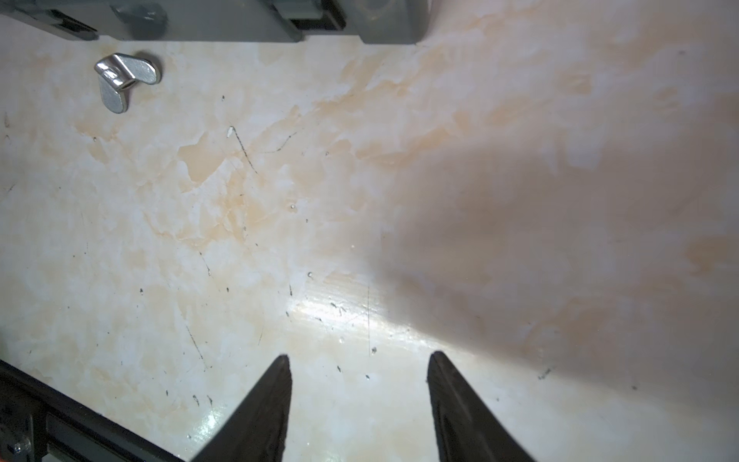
Give the range difference of the surface at [272, 225] relative to the surface at [562, 203].
[A] 2.0in
[B] 0.9in
[C] 0.4in
[D] 0.2in

A

Work out how far the surface at [111, 29] is from the camera's viewpoint.
[A] 6.6in
[B] 13.9in

A

camera to the surface at [502, 223] distance pls
[A] 4.8in
[B] 2.6in
[C] 1.4in

A

What is the Euclidean distance between the surface at [562, 203] and the surface at [340, 253]?
[A] 2.9in
[B] 4.3in

B

Less than 2.3in between the lens and the surface at [646, 408]?
[A] Yes
[B] No

B

How much more distant than the surface at [340, 253] is the surface at [206, 420]?
[A] 1.7in
[B] 2.9in

A

distance from the surface at [272, 225] to the surface at [502, 223]?
[A] 5.1in
[B] 2.5in

A

